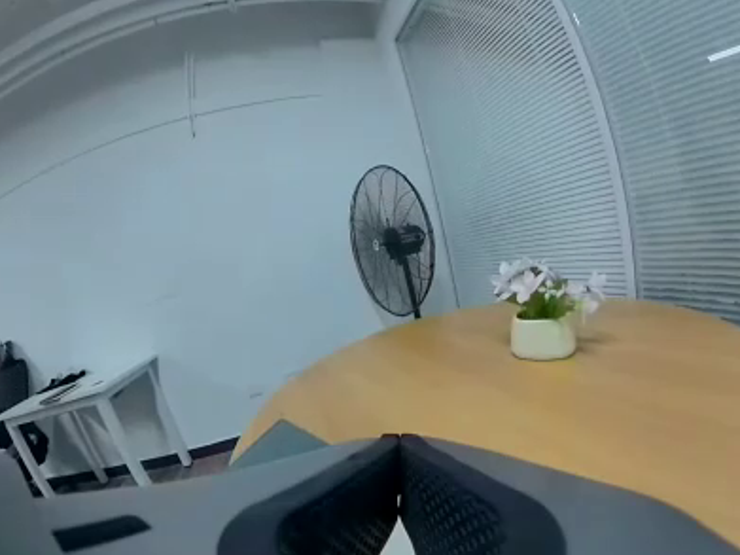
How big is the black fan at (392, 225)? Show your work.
Physical span ≈ 76.3 cm
Endpoints: (392, 169), (392, 313)
Apparent span = 313 − 169 = 144 px
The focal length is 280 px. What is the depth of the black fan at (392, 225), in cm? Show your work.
Distance from the camera = focal length × physical span / apparent span = 280 × 76.3 / 144 = 148.4 cm
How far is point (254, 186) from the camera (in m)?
1.524
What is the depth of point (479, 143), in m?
1.183
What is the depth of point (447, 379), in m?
0.516
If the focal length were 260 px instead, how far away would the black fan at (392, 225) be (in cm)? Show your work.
Distance from the camera = focal length × physical span / apparent span = 260 × 76.3 / 144 = 137.8 cm
